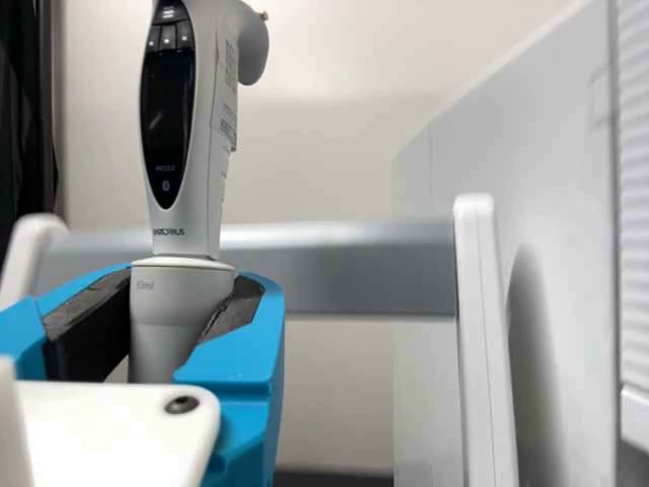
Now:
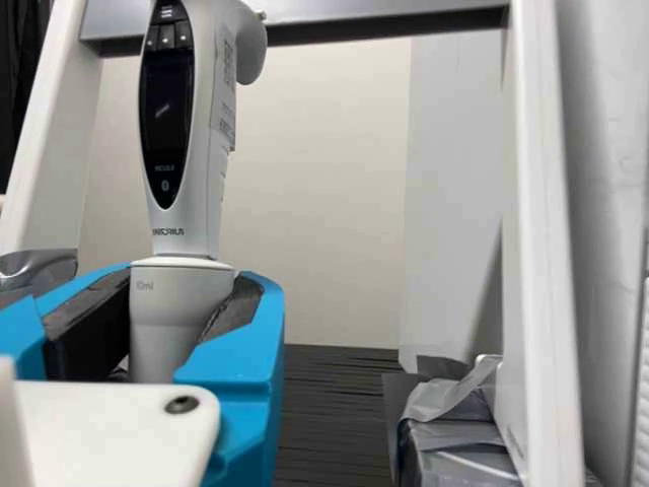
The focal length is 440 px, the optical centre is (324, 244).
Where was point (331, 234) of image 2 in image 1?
[329, 336]
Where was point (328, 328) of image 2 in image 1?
[329, 435]
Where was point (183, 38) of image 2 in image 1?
moved
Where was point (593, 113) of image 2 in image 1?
[556, 428]
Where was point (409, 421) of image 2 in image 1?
out of view
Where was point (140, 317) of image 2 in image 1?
moved
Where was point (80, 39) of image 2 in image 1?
hidden
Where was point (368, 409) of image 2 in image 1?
out of view
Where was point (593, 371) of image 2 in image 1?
out of view
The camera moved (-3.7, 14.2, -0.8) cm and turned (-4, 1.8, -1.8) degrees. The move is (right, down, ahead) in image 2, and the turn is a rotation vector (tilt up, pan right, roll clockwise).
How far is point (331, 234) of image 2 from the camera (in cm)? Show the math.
Same point in image 1: (329, 336)
Lens distortion: small
Corrected for the turn = (329, 336) rotated by (4, -1.8, 1.8) degrees = (313, 304)
Parallax in y = 304 - 234 = 70 px
Pixels from centre = 304 - 244 = 60 px
Depth = (focal length * move down - pixels from centre * move ahead) / parallax = (440 * 14.2 - 60 * (-0.8)) / 70 = (6248 - (-48)) / 70 = 6296 / 70 = 89.9 cm
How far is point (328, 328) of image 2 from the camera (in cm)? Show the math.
Same point in image 1: (329, 435)
Lens distortion: small
Corrected for the turn = (329, 435) rotated by (4, -1.8, 1.8) degrees = (310, 399)
Parallax in y = 399 - 328 = 71 px
Pixels from centre = 399 - 244 = 155 px
Depth = (focal length * move down - pixels from centre * move ahead) / parallax = (440 * 14.2 - 155 * (-0.8)) / 71 = (6248 - (-124)) / 71 = 6372 / 71 = 89.7 cm
